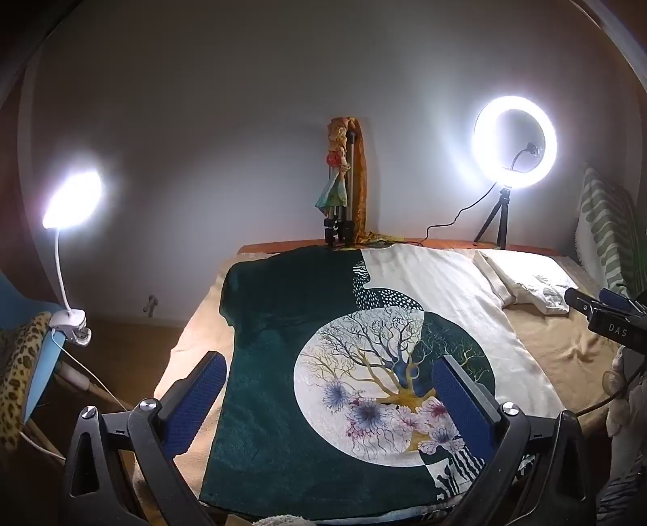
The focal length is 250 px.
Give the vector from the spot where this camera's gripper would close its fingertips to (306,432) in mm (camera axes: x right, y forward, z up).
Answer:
(-21, 111, -140)

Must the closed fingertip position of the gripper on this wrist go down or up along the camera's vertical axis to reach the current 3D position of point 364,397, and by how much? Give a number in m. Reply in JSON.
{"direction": "down", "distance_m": 0.112}

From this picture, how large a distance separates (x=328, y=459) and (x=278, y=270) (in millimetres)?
392

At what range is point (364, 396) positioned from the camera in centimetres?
27.8

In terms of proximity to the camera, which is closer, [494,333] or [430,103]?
[494,333]

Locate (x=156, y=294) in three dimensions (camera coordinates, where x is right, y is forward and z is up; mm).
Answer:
(-651, 792, -63)

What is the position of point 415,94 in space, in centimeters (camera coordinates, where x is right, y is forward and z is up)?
(22.4, 45.9, 45.6)

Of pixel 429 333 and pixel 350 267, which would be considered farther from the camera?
pixel 350 267

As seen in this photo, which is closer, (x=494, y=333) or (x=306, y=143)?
(x=494, y=333)

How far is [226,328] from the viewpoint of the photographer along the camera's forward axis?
1.290 ft

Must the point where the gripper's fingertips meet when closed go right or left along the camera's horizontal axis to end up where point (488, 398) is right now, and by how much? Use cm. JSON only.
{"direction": "right", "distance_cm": 5.9}

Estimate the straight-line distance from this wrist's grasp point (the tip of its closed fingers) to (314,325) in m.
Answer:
0.264

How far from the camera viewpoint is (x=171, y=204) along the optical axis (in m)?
0.619

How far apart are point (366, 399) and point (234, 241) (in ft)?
1.910

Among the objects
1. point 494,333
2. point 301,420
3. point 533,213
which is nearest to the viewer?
point 301,420

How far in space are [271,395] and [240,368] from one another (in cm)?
6.4

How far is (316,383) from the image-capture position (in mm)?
298

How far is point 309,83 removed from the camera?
460mm

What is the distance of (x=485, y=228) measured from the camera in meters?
0.630

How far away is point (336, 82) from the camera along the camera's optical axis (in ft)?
1.504

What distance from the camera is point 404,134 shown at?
0.523 m

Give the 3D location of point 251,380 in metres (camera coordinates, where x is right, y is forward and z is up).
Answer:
(-0.099, 0.301, -0.137)

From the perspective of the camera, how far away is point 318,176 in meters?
0.593

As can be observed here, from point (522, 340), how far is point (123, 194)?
111.2 cm

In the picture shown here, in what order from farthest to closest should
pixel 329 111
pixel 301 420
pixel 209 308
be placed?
pixel 329 111 > pixel 209 308 > pixel 301 420

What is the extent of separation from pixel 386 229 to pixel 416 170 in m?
0.185

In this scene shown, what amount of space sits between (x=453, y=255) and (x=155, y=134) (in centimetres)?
88.7
